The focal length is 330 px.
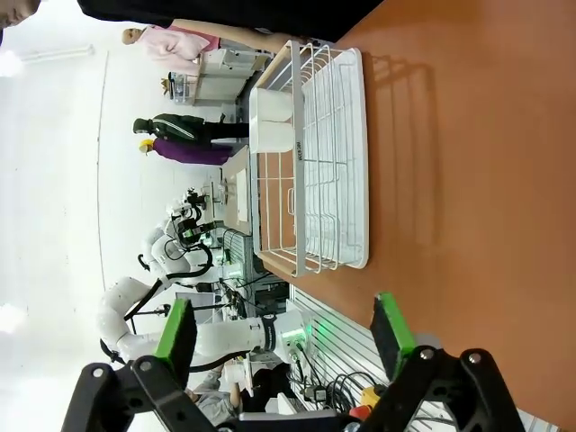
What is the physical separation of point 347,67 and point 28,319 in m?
4.317

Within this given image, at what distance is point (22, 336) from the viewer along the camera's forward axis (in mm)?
2902

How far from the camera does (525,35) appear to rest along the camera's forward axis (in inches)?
9.88

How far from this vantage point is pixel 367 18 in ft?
1.778

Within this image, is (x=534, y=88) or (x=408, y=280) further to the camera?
(x=408, y=280)

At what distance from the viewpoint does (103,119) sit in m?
3.262

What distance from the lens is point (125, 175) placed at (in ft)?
11.097

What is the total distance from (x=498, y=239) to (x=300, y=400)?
3.553 ft

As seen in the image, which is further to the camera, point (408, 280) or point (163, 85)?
point (163, 85)

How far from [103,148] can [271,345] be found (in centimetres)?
328.8

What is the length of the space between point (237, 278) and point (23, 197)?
288.0cm

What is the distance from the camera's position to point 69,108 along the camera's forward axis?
3098mm

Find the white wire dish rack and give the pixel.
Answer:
[334,199]

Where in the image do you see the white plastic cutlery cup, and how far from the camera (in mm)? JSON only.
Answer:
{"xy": [273, 126], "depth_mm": 727}

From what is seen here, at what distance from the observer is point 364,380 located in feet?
2.531

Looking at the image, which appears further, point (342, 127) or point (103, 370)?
point (342, 127)

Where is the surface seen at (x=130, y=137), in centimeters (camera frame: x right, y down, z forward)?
(-183.5, -98.5, 338.3)

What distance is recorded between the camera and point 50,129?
119.15 inches

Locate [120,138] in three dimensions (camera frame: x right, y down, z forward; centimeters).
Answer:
(-195.0, -97.5, 334.5)
